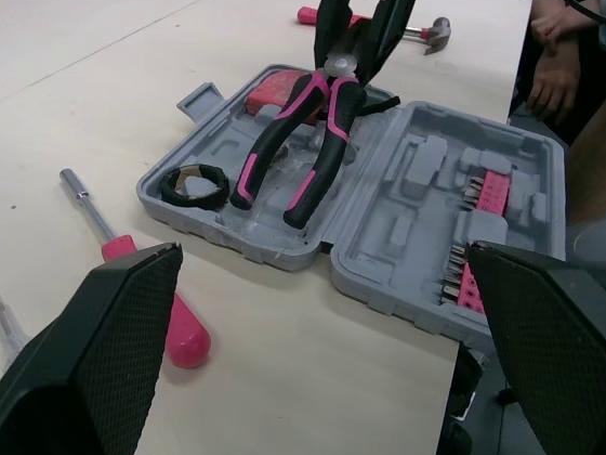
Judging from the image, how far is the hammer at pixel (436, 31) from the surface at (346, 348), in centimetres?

41.6 cm

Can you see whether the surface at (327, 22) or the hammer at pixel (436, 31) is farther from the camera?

the hammer at pixel (436, 31)

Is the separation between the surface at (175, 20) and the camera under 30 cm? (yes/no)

no

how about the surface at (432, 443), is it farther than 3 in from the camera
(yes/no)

yes

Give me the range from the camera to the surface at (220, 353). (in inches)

8.3 in

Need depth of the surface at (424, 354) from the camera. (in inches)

8.6 in

